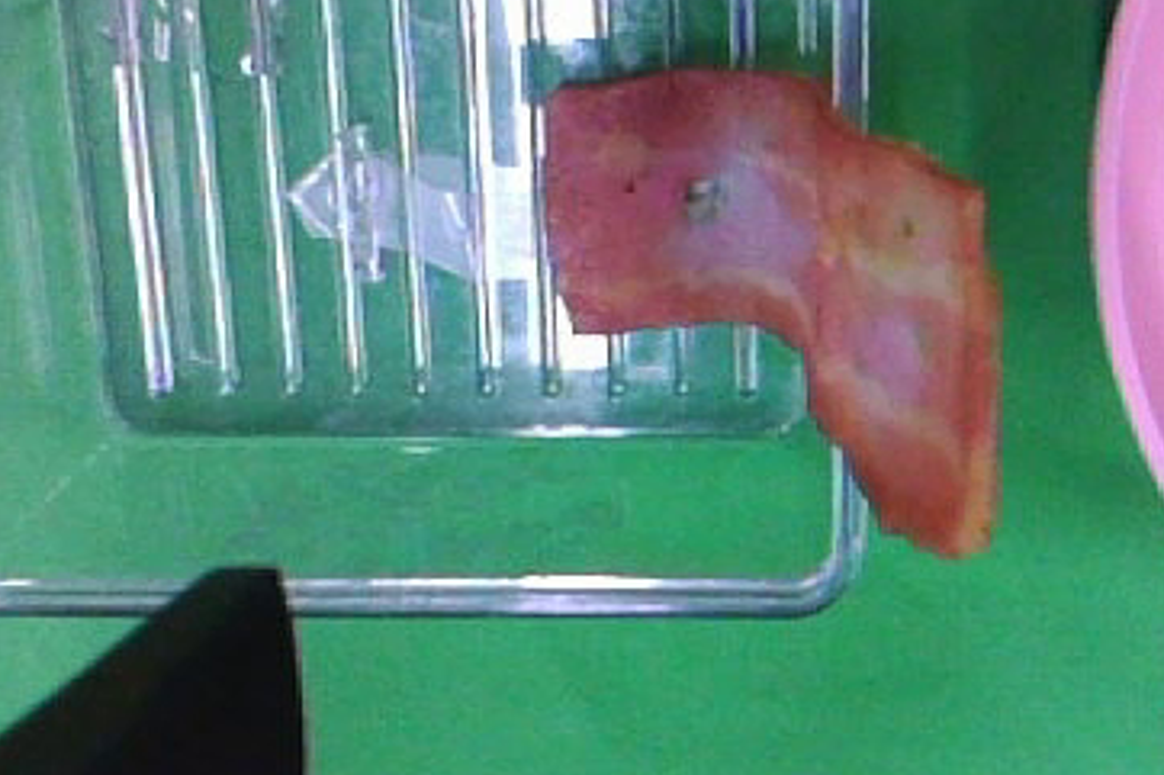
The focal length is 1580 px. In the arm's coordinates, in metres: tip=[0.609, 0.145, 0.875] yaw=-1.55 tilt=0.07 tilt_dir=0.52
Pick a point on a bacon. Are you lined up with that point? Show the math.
Bacon: at (715, 194)
Going straight down, the gripper lands at: (747, 194)
Error right in the picture ≈ -0.005 m
Error up in the picture ≈ 0.000 m
Picture right, in the arm's axes = (cos(yaw), sin(yaw)) = (cos(-1.55), sin(-1.55)) = (0.021, -1.000)
Picture up, in the arm's axes = (-sin(yaw), cos(yaw)) = (1.000, 0.021)
Move = error right × picture right + error up × picture up = -0.005 × (0.021, -1.000) + 0.000 × (1.000, 0.021) = (0.000, 0.005) m
Goal = tip + move = (0.609, 0.145) + (0.000, 0.005) = (0.609, 0.150) m
Distance to move = √(0.000² + 0.005²) = 0.005 m
Lined up (within 0.02 m)? 0.005 < 0.02, so yes
